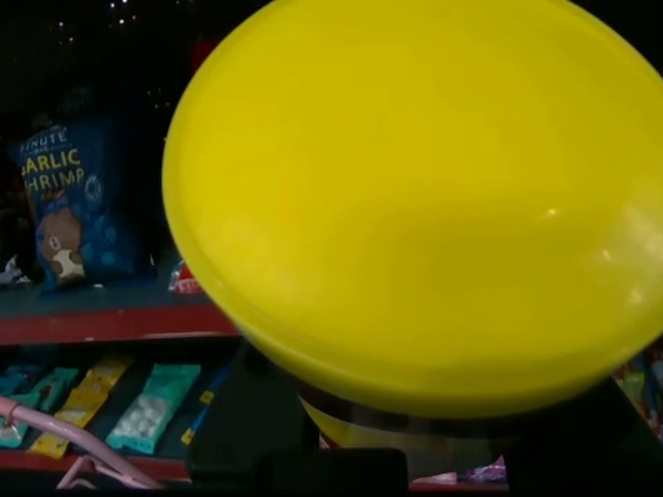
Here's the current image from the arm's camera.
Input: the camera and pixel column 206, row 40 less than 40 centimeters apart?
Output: no
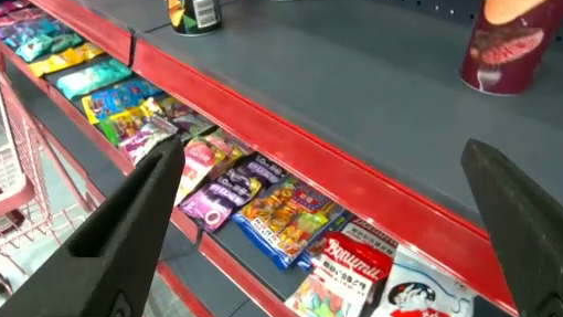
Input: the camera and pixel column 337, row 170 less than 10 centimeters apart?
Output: no
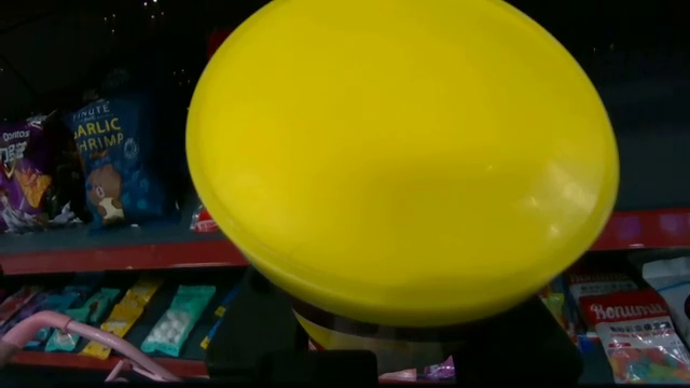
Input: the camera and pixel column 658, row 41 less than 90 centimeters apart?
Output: yes
